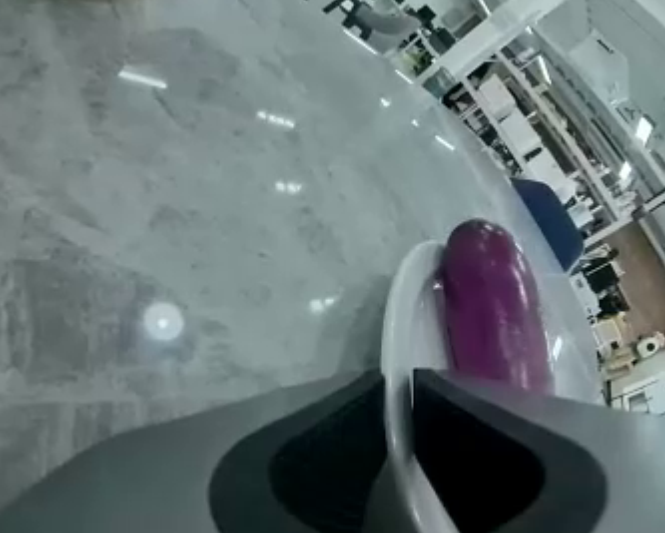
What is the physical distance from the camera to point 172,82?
5.30 inches

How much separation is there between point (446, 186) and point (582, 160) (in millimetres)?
2301

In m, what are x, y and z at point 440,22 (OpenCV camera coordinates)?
(2.408, -5.989, 5.635)

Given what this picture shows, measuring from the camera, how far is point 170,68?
0.14 meters

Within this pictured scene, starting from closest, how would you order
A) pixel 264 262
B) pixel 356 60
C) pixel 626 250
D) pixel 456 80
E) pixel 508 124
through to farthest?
pixel 264 262
pixel 356 60
pixel 508 124
pixel 456 80
pixel 626 250

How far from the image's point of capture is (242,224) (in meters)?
0.13

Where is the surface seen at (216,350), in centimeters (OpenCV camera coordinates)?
(-3.9, 2.8, 10.1)

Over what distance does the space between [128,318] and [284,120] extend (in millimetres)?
147

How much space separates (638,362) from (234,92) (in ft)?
22.89

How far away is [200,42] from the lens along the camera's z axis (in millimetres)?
160

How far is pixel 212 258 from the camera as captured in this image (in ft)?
0.38

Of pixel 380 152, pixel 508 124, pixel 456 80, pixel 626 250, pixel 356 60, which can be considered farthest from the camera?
pixel 626 250

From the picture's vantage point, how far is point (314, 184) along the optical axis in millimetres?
172

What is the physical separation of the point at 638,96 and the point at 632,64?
551mm

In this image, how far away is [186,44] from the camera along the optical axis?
15.1 centimetres

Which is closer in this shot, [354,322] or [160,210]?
[160,210]

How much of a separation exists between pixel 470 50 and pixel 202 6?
3.07 meters

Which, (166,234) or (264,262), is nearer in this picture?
(166,234)

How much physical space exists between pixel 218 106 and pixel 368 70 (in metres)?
0.29

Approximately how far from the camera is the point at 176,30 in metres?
0.15

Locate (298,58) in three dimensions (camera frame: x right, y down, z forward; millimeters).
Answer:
(-37, -182, 234)

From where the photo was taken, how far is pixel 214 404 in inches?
3.69

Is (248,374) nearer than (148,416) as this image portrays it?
No
